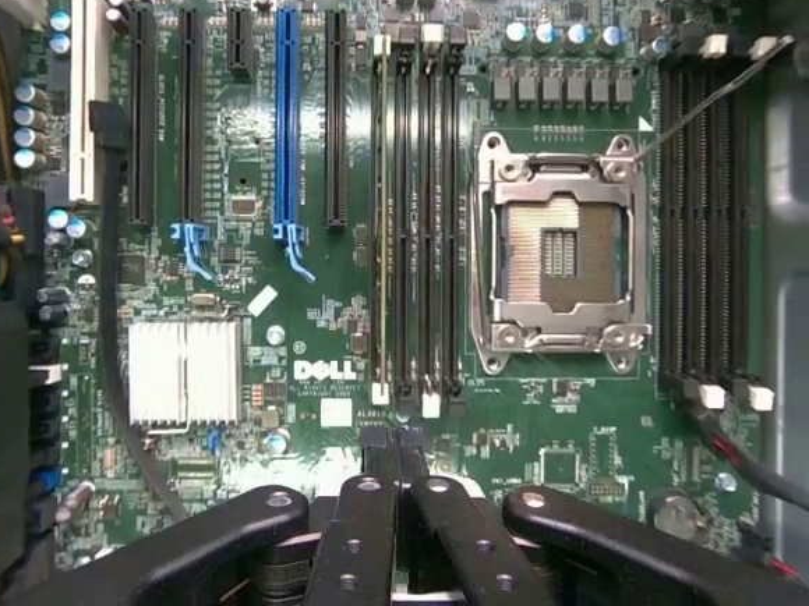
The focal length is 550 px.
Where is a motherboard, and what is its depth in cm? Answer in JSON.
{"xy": [407, 209], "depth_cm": 23.0}
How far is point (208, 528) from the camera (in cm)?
9.0
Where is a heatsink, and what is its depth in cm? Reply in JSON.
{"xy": [184, 362], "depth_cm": 22.5}
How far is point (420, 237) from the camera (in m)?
0.23
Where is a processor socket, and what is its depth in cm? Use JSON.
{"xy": [560, 219], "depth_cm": 23.3}
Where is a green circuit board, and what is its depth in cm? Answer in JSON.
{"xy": [580, 428], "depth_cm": 23.5}
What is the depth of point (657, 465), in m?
0.24
